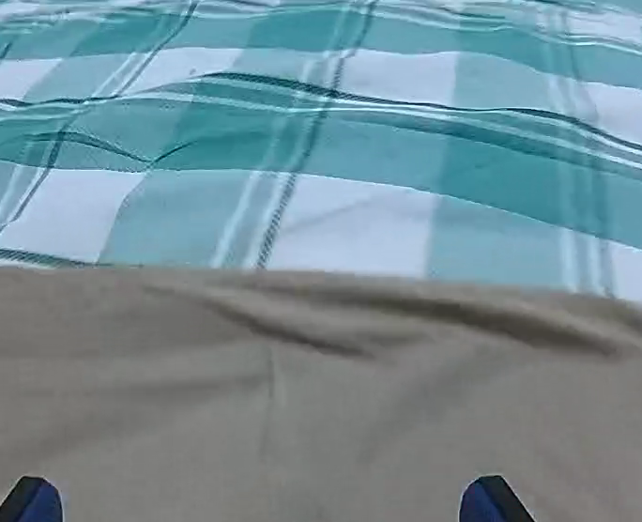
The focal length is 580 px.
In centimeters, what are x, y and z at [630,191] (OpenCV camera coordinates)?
(19.2, -4.7, 32.1)

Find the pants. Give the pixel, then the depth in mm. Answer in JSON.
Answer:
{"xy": [250, 416], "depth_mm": 235}

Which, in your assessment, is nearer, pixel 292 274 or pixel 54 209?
pixel 292 274

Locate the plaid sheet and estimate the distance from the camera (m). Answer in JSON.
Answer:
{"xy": [298, 57], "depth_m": 0.426}

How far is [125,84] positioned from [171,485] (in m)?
0.328

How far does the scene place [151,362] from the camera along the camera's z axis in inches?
9.89

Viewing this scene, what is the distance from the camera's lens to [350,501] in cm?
20.9

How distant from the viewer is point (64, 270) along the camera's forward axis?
295mm

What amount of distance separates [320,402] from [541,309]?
0.117 m

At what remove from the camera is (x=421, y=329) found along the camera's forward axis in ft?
0.858

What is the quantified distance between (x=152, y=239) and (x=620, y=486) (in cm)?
26.2

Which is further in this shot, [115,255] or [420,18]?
[420,18]

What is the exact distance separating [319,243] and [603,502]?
18.4cm

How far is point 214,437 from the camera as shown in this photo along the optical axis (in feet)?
0.751

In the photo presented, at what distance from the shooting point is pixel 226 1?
0.531m

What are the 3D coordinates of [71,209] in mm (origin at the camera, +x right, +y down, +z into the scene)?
(-150, -34, 328)

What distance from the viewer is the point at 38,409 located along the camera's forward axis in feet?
0.780

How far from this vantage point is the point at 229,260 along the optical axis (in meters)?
0.293

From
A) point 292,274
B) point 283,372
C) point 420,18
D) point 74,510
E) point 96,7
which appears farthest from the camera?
point 96,7
